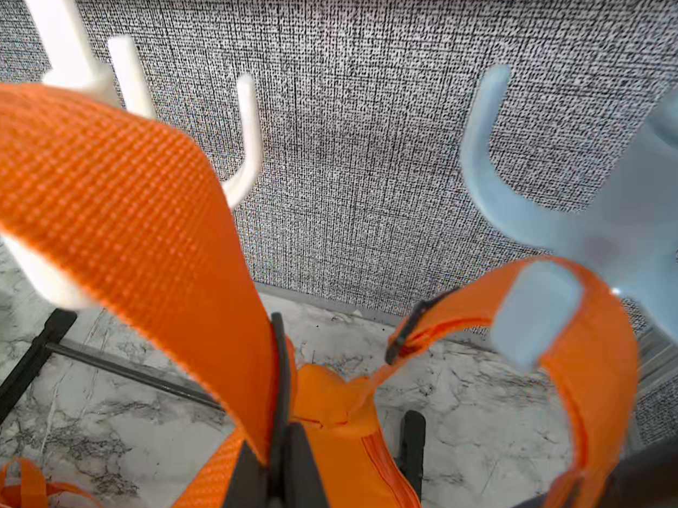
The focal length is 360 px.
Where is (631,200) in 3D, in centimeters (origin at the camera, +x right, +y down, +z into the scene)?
(5.7, -1.0, 8.4)

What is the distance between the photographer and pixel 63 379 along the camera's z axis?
51.0 centimetres

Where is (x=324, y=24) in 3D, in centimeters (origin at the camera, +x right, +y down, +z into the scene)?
(-1.7, -21.4, 35.9)

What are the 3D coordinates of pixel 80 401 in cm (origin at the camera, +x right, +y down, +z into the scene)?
(-38.8, 20.7, 49.4)

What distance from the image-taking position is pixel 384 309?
642 millimetres

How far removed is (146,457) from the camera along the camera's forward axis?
460mm

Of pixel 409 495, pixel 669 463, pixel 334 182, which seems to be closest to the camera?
pixel 669 463

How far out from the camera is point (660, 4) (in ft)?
1.037

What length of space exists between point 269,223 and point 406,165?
0.756 feet

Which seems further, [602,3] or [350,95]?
[350,95]

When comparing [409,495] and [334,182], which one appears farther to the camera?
[334,182]

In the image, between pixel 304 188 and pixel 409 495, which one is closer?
pixel 409 495

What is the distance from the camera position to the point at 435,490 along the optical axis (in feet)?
1.578

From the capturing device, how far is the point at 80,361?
51.9 cm

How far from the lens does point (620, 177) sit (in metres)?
0.085

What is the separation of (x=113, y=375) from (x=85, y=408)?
0.055 m

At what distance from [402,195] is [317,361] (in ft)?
0.871

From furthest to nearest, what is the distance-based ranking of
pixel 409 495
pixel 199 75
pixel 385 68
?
1. pixel 199 75
2. pixel 385 68
3. pixel 409 495

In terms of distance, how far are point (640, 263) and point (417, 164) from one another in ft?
1.258

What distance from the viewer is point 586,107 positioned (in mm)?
380

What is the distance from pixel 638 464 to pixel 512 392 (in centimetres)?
46.4

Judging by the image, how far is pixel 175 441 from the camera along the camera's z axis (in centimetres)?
47.7

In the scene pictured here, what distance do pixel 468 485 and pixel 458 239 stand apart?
0.936ft
